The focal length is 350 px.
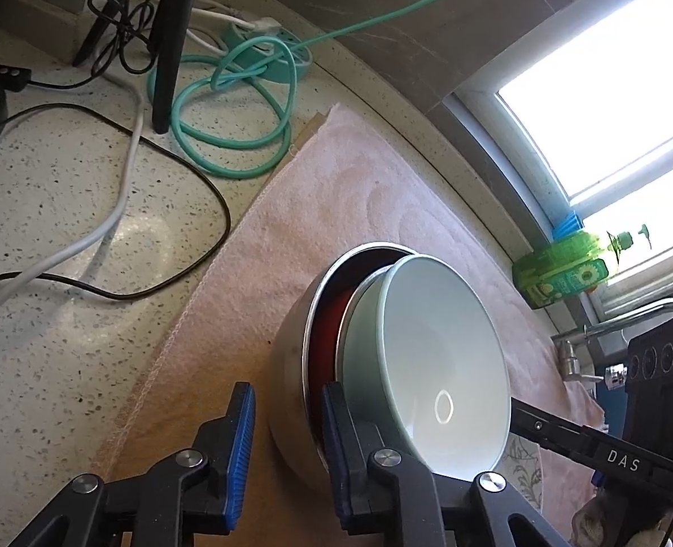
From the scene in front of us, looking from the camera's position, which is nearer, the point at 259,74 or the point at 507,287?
the point at 259,74

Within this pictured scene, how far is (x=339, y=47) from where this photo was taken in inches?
16.63

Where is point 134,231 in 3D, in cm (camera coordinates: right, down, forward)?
(-12.9, -3.0, 19.5)

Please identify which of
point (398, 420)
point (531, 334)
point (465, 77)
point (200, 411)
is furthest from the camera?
point (531, 334)

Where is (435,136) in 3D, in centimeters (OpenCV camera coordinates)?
(15.6, -21.1, 49.2)

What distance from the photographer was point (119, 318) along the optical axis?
17.0cm

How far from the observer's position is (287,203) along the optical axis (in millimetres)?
236

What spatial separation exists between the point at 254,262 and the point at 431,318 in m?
0.107

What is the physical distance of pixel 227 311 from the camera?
0.181 m

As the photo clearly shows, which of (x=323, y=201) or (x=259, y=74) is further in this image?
(x=259, y=74)

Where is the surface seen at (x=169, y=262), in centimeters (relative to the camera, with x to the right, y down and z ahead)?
(-10.6, -0.9, 20.4)

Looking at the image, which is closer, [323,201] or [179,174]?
[179,174]

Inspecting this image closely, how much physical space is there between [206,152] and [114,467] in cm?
23.8

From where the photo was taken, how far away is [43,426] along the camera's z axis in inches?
4.62

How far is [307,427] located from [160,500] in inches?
2.84

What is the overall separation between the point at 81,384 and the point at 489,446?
21.8cm

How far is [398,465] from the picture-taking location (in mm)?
73

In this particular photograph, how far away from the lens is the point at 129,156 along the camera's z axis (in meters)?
0.204

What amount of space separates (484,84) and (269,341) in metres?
0.584

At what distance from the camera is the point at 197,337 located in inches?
6.43

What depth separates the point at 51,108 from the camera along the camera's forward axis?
0.582ft

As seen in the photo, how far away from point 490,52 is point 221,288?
1.542 ft

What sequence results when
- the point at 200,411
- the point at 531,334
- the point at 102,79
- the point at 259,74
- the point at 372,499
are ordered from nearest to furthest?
the point at 372,499, the point at 200,411, the point at 102,79, the point at 259,74, the point at 531,334
